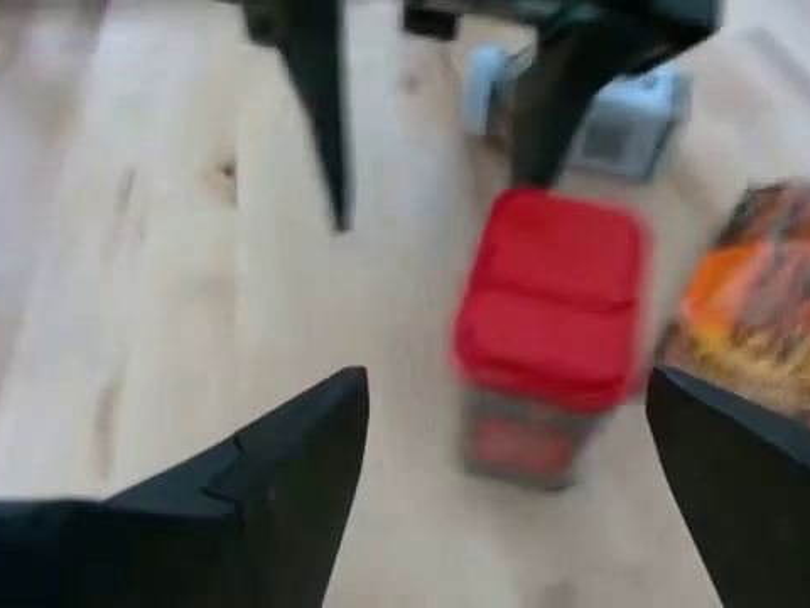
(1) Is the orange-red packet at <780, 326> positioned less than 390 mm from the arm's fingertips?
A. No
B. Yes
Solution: B. Yes
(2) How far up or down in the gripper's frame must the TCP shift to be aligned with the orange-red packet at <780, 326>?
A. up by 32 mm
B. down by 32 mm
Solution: B. down by 32 mm
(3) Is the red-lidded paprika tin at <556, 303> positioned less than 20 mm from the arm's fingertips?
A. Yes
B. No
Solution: B. No
